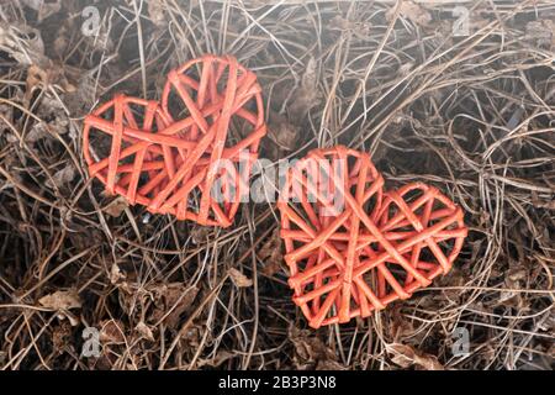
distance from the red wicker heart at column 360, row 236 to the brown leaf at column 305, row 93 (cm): 6
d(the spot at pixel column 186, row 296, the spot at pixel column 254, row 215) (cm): 4
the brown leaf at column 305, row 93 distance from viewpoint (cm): 31
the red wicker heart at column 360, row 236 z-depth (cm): 29
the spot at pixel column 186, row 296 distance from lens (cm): 32
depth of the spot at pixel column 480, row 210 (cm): 32
